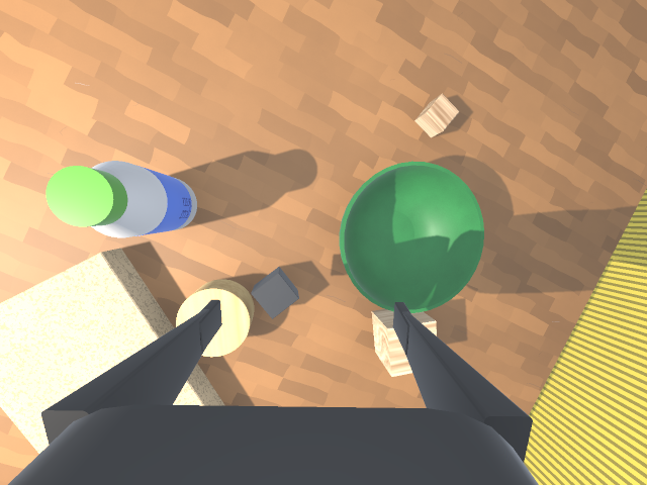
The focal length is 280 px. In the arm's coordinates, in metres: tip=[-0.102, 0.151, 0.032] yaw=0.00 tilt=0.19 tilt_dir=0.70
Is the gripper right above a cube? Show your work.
Cube: pixel (275, 292)
Going straight down, the gripper lands at: (299, 279)
Gap right in the image ≈ -0.022 m
Gap up in the image ≈ -0.003 m
Image right, in the arm's axes = (cos(yaw), sin(yaw)) = (cos(0.00), sin(0.00)) = (1.000, 0.000)
Image up, in the arm's axes = (-sin(yaw), cos(yaw)) = (0.000, 1.000)
Move = gap right × image right + gap up × image up = -0.022 × (1.000, 0.000) + (-0.003) × (0.000, 1.000) = (-0.022, -0.003) m
New position = tip + move = (-0.102, 0.151) + (-0.022, -0.003) = (-0.124, 0.148) m
Distance to move = √((-0.022)² + (-0.003)²) = 0.022 m
Lined up (within 0.02 m)? 0.022 ≥ 0.02, so no
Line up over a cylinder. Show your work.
Cylinder: pixel (232, 313)
Going straight down, the gripper lands at: (299, 279)
Gap right in the image ≈ -0.057 m
Gap up in the image ≈ -0.019 m
Image right, in the arm's axes = (cos(yaw), sin(yaw)) = (cos(0.00), sin(0.00)) = (1.000, 0.000)
Image up, in the arm's axes = (-sin(yaw), cos(yaw)) = (0.000, 1.000)
Move = gap right × image right + gap up × image up = -0.057 × (1.000, 0.000) + (-0.019) × (0.000, 1.000) = (-0.057, -0.019) m
New position = tip + move = (-0.102, 0.151) + (-0.057, -0.019) = (-0.159, 0.132) m
Distance to move = √((-0.057)² + (-0.019)²) = 0.060 m
Already lined up (within 0.02 m)? 0.060 ≥ 0.02, so no
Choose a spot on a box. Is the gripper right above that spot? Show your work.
Box: pixel (79, 338)
Going straight down, the gripper lands at: (299, 279)
Gap right in the image ≈ -0.174 m
Gap up in the image ≈ -0.036 m
Image right, in the arm's axes = (cos(yaw), sin(yaw)) = (cos(0.00), sin(0.00)) = (1.000, 0.000)
Image up, in the arm's axes = (-sin(yaw), cos(yaw)) = (0.000, 1.000)
Move = gap right × image right + gap up × image up = -0.174 × (1.000, 0.000) + (-0.036) × (0.000, 1.000) = (-0.174, -0.036) m
New position = tip + move = (-0.102, 0.151) + (-0.174, -0.036) = (-0.276, 0.115) m
Distance to move = √((-0.174)² + (-0.036)²) = 0.178 m
Lined up (within 0.02 m)? 0.178 ≥ 0.02, so no
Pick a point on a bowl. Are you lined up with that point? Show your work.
Bowl: pixel (411, 236)
Going straight down, the gripper lands at: (299, 279)
Gap right in the image ≈ 0.112 m
Gap up in the image ≈ 0.042 m
Image right, in the arm's axes = (cos(yaw), sin(yaw)) = (cos(0.00), sin(0.00)) = (1.000, 0.000)
Image up, in the arm's axes = (-sin(yaw), cos(yaw)) = (0.000, 1.000)
Move = gap right × image right + gap up × image up = 0.112 × (1.000, 0.000) + 0.042 × (0.000, 1.000) = (0.112, 0.042) m
New position = tip + move = (-0.102, 0.151) + (0.112, 0.042) = (0.010, 0.193) m
Distance to move = √(0.112² + 0.042²) = 0.120 m
Lined up (within 0.02 m)? 0.120 ≥ 0.02, so no
